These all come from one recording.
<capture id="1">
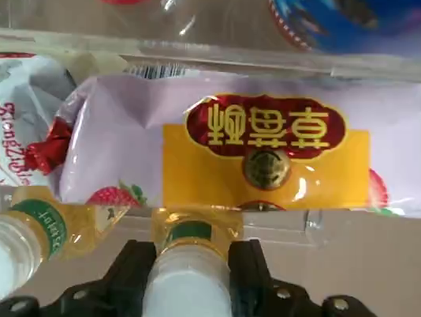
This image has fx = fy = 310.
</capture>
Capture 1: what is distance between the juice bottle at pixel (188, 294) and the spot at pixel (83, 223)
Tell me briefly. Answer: ~12.5 cm
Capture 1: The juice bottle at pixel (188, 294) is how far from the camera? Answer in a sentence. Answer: The depth is 11.4 cm.
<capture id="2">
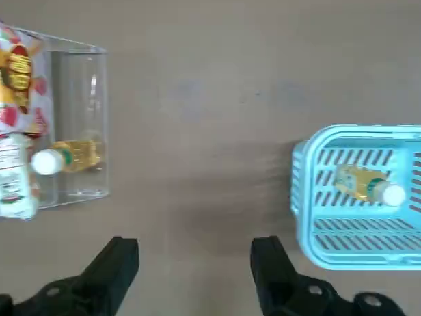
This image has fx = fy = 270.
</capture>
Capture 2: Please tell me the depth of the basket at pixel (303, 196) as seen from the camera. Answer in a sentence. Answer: It's 41.1 cm away.
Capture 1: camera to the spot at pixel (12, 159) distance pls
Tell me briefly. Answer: About 13.0 cm.
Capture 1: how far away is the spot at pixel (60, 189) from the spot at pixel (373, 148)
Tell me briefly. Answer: Around 12.5 cm.
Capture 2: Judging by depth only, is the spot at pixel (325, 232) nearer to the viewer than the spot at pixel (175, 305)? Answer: Yes.
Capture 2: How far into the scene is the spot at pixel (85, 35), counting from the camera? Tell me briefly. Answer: Depth: 55.0 cm.
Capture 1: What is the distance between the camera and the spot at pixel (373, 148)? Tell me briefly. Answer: Estimated at 11.8 cm.
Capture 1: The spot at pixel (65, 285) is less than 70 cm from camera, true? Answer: Yes.
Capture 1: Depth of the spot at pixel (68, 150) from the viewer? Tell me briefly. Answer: About 12.3 cm.
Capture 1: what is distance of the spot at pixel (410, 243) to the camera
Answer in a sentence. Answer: The camera is 31.0 cm from the spot at pixel (410, 243).
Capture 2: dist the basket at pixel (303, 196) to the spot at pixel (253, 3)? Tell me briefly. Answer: About 40.8 cm apart.
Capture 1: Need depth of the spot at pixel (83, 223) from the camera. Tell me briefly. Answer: 21.0 cm from the camera.
